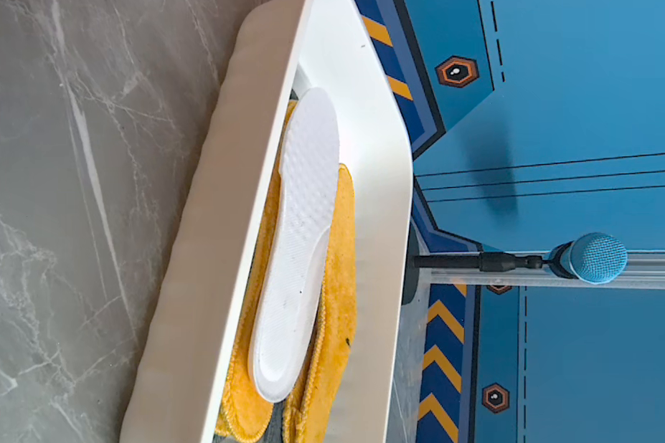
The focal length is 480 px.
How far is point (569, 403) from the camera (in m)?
0.756
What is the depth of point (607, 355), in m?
0.761
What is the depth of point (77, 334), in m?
0.234
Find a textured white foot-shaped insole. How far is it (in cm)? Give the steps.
Pixel: (308, 163)
Edge pixels: (273, 401), (321, 89)
Size in pixels = √((321 − 273)² + (401 − 89)²) = 316 px
Actual size ≈ 22.0 cm
Distance from the camera = focal length × actual size ÷ size in pixels = 480 × 22.0 ÷ 316 = 33.4 cm
